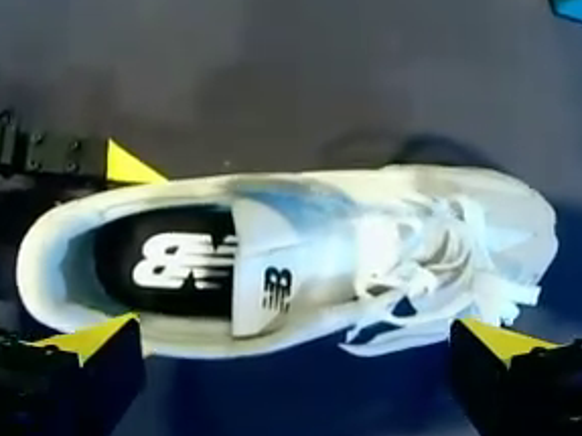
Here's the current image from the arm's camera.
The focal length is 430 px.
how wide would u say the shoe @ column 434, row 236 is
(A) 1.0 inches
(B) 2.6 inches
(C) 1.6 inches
B
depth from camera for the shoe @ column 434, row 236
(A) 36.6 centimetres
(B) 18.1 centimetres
B
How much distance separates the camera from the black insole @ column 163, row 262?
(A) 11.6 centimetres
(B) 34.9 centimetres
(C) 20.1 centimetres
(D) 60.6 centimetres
C
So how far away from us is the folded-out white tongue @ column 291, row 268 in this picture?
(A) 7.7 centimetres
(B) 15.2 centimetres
B
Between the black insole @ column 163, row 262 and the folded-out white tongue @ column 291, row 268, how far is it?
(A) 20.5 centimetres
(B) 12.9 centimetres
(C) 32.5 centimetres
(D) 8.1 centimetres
D
